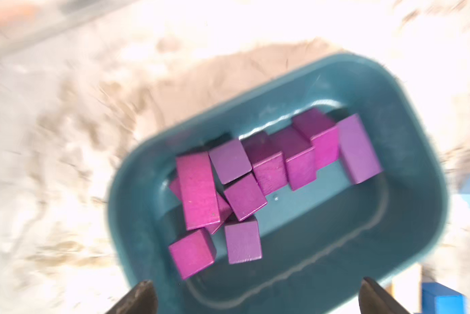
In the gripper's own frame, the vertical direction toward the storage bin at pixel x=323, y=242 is down.
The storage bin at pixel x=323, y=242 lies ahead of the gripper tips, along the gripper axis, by 10.5 cm.
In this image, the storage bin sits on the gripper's right.
